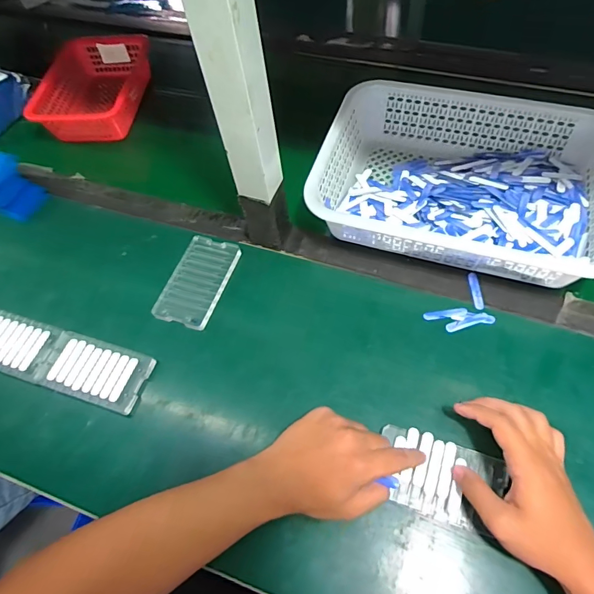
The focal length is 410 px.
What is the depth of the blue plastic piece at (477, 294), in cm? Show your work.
Opposite edges: (471, 272), (480, 311)
Physical size: about 4.8 cm
Size in the image = sqrt((480 - 471)^2 + (311 - 272)^2) = 40 px
Depth = focal length * physical size / size in the image = 410 * 4.8 / 40 = 49.2 cm
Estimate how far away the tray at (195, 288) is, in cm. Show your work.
Opposite edges: (216, 241), (176, 322)
Physical size: about 11.6 cm
Size in the image = sqrt((216 - 176)^2 + (322 - 241)^2) = 90 px
Depth = focal length * physical size / size in the image = 410 * 11.6 / 90 = 52.8 cm
